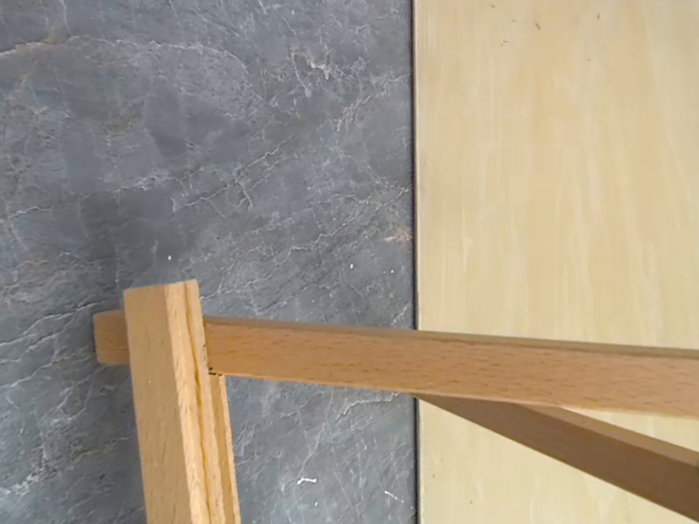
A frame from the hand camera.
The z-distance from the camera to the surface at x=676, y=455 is twenty-one centimetres.
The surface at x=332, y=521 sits thirty-four centimetres from the camera.
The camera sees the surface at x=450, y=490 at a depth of forty-one centimetres.
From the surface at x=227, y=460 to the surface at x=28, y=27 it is seventeen centimetres.
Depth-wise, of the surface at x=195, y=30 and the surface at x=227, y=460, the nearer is the surface at x=227, y=460.
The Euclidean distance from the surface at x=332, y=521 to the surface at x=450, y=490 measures eleven centimetres.
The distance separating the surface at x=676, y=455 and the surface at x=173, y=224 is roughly twenty-two centimetres.
